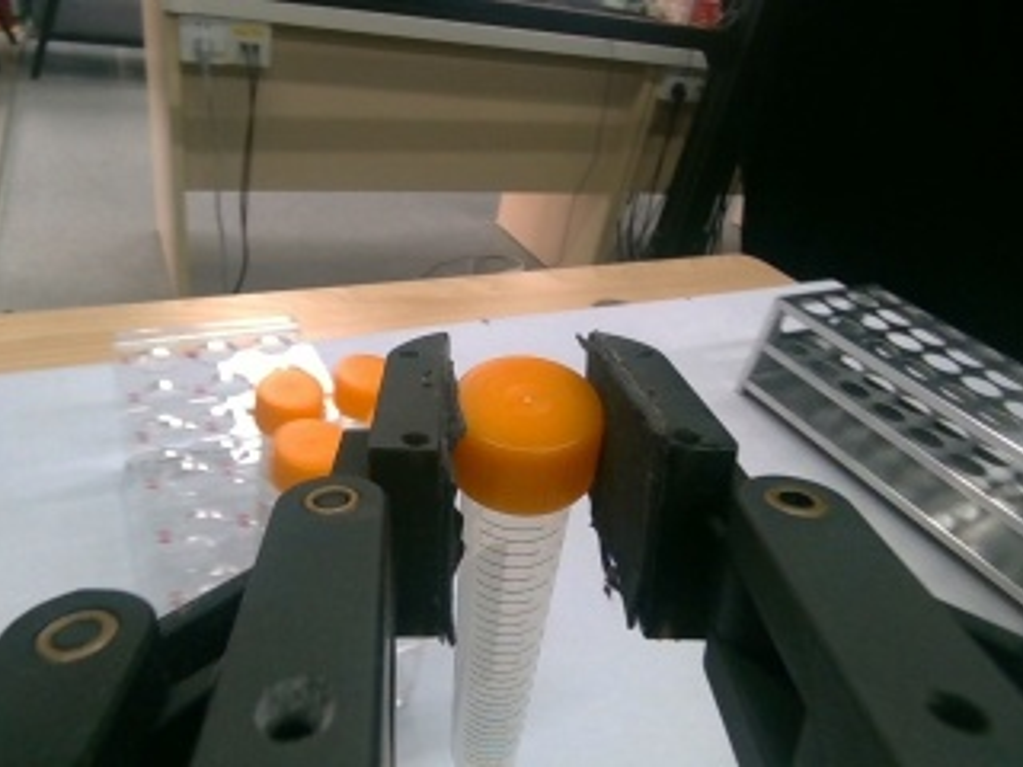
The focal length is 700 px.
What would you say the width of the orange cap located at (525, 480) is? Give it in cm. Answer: 1.9 centimeters.
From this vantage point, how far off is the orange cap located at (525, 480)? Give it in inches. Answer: 3.8 inches.
